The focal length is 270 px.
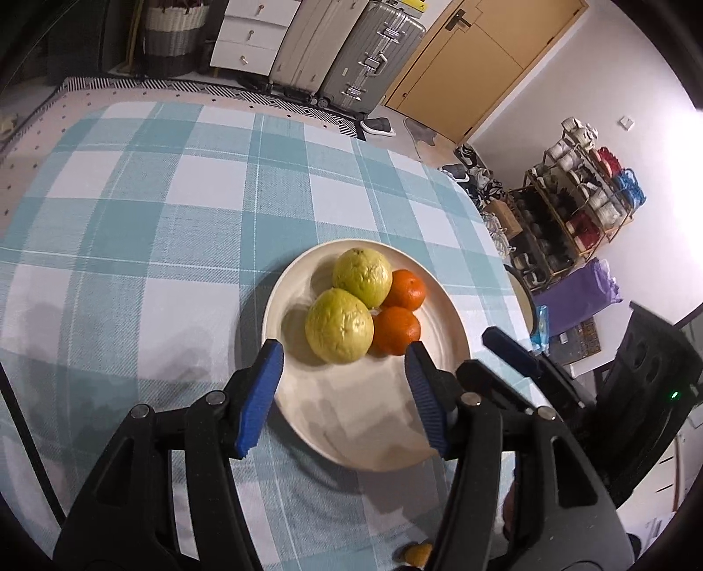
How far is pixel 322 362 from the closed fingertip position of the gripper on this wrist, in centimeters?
6.9

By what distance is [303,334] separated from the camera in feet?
0.639

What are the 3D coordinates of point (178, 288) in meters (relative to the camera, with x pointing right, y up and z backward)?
(-0.121, -0.010, -0.169)

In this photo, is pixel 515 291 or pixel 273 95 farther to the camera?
pixel 273 95

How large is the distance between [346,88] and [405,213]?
1270 millimetres

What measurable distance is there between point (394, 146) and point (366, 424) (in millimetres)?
1539

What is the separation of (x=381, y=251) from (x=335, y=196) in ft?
0.300

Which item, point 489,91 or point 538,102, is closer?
point 538,102

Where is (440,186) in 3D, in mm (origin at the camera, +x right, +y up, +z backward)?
(166, 155, -436)

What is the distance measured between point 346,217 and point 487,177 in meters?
1.867

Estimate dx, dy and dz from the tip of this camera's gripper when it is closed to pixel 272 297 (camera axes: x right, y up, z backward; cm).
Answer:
(-4.8, 2.0, -4.3)

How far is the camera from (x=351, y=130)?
130.2 cm

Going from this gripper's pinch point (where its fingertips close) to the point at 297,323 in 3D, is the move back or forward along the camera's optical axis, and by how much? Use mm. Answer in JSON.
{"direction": "forward", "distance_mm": 65}

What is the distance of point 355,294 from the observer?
194mm

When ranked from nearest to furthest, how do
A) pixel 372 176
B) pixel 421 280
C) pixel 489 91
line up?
1. pixel 421 280
2. pixel 372 176
3. pixel 489 91

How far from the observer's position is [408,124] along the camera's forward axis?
1.793 metres

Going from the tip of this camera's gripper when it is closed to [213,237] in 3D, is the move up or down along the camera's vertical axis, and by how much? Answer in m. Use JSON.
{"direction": "up", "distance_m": 0.065}

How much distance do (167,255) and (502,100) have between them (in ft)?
8.374

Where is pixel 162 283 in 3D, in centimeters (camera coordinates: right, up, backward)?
(-13.3, -0.6, -16.4)

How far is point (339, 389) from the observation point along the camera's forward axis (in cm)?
18.7

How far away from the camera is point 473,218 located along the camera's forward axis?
0.442 m

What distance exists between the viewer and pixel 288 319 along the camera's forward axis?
193 mm

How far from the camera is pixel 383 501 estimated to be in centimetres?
15.5

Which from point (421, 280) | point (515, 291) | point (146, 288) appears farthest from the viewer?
point (515, 291)

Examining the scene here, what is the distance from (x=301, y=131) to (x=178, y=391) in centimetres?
33.5

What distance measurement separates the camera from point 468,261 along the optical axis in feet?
1.180

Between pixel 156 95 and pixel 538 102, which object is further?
pixel 538 102
